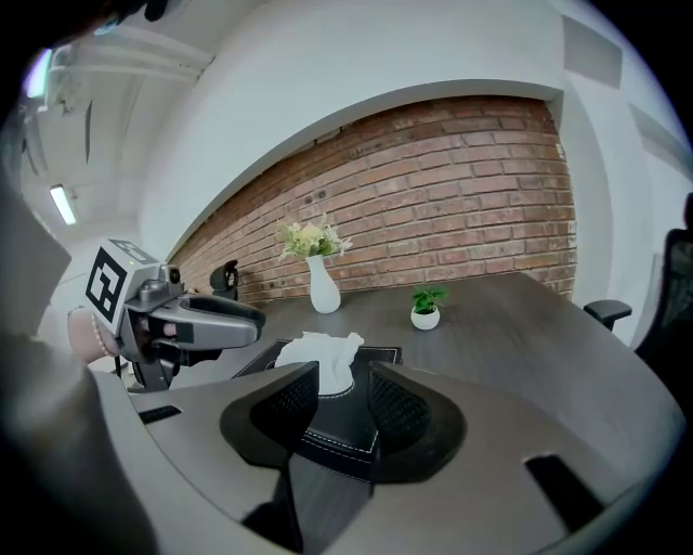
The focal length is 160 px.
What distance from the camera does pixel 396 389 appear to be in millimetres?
69

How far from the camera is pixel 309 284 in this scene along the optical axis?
2.622 ft

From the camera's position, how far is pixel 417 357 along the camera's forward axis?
26.8 centimetres

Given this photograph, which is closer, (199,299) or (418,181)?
(199,299)

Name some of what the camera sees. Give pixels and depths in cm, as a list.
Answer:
- box (336, 434): 9.7 cm
- brick wall (433, 183): 47.7 cm
- tissue (319, 355): 17.0 cm

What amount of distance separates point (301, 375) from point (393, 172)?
656 millimetres

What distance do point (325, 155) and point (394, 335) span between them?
707 mm

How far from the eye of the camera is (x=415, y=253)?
1.898ft

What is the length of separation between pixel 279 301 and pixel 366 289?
1.545 ft

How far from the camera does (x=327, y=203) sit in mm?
639

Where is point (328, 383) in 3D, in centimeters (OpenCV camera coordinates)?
(-1.5, 9.9, 14.5)

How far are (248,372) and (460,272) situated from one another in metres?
0.680

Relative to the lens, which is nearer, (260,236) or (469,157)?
(469,157)

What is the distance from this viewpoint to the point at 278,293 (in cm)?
89.4

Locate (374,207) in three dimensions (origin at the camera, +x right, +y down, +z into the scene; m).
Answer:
(0.114, -0.284, 0.581)

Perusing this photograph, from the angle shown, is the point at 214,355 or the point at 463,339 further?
the point at 463,339

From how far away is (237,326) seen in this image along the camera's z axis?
0.137 metres

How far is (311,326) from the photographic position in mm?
487
